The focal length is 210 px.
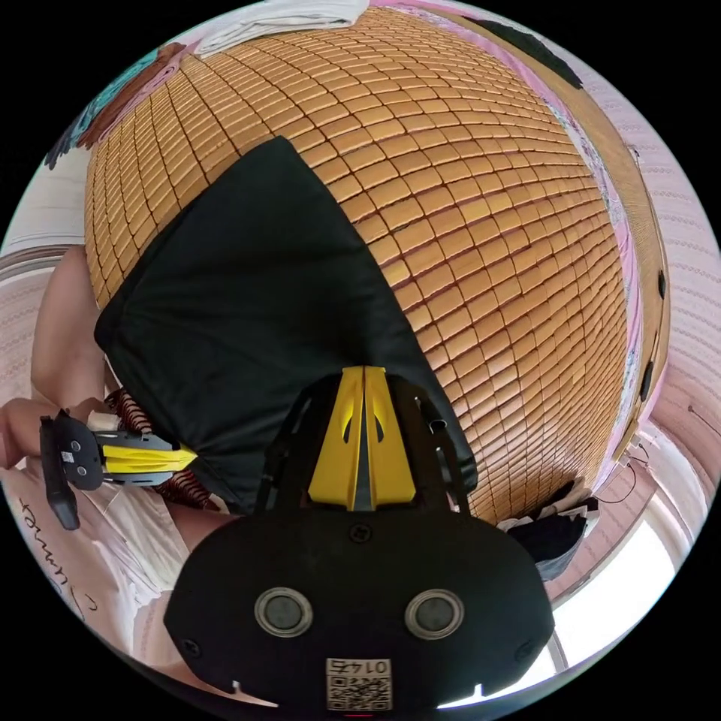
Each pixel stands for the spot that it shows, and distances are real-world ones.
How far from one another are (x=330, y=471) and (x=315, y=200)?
0.158 meters

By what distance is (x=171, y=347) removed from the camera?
0.462ft

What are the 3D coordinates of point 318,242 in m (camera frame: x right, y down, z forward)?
(-0.030, -0.086, 0.127)

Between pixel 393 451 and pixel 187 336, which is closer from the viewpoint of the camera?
pixel 393 451

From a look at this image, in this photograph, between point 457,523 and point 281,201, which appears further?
point 281,201

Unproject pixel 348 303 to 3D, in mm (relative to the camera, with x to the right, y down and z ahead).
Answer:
(-9, -46, 145)

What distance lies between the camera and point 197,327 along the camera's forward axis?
5.48 inches

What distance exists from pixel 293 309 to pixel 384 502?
0.132m

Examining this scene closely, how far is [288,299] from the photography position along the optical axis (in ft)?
0.458

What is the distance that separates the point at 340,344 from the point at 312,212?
9.6 cm

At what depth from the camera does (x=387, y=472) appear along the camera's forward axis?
0.213 feet

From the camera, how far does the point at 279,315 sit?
143 millimetres

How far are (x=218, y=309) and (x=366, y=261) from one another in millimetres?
116

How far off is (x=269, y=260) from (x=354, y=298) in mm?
66

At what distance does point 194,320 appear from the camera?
0.137m

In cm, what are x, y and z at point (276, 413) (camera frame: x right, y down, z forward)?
(-7.3, 3.7, 17.0)

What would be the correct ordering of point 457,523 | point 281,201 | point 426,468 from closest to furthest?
point 457,523 < point 426,468 < point 281,201

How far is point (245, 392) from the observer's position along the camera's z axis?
0.534 feet

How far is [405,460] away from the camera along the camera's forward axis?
0.223ft

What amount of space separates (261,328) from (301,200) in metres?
0.096

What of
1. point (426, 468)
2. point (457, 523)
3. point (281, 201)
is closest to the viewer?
point (457, 523)

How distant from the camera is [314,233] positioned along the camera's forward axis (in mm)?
124
